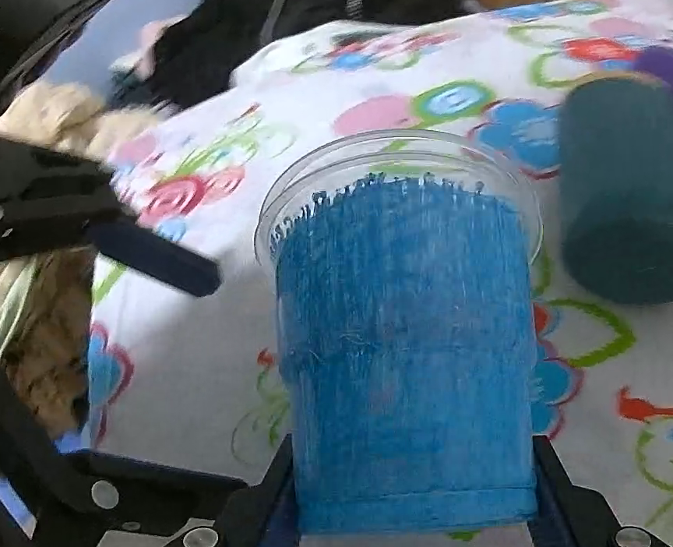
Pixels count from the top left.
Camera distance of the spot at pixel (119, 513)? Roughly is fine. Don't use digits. Ten centimetres
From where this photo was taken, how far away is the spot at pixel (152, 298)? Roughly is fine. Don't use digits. Twenty-four centimetres
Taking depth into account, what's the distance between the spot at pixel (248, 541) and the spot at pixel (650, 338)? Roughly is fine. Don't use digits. Sixteen centimetres
